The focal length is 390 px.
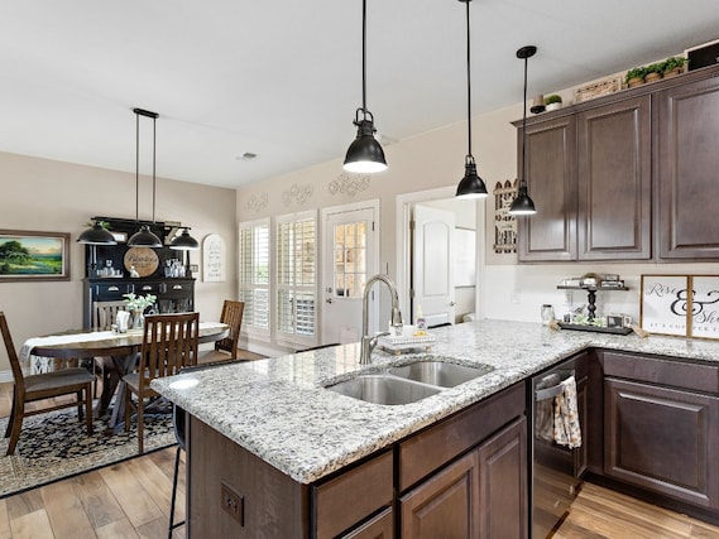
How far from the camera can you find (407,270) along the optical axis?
13.7 feet

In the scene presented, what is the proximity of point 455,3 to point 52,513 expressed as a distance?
3529 mm

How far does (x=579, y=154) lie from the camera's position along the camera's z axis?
267 cm

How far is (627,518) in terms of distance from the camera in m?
2.17

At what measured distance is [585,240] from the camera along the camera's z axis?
265 cm

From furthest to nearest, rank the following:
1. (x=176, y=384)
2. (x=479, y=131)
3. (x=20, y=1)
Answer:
(x=479, y=131) > (x=20, y=1) > (x=176, y=384)

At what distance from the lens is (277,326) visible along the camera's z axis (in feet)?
19.0

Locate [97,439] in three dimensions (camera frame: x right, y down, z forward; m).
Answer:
(-2.04, 1.33, 3.02)

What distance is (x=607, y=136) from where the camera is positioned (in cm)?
255

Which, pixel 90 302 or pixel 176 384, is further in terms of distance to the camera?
pixel 90 302

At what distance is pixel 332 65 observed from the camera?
2.68 m

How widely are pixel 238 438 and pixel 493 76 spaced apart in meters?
2.89

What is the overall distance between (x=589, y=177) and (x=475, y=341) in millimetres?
1349

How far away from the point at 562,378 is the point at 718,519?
1122 mm

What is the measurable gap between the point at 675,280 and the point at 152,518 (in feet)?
11.3

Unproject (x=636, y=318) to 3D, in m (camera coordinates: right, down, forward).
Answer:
(1.88, 0.34, 2.72)

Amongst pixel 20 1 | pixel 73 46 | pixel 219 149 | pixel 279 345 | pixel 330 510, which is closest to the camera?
pixel 330 510

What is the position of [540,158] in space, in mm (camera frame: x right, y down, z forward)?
(1304, -804, 2873)

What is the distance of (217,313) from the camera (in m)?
6.28

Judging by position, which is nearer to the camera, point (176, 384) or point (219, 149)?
point (176, 384)

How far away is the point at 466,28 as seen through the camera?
7.48 ft

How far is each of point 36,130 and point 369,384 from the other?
4297 millimetres

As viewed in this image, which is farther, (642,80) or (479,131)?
(479,131)
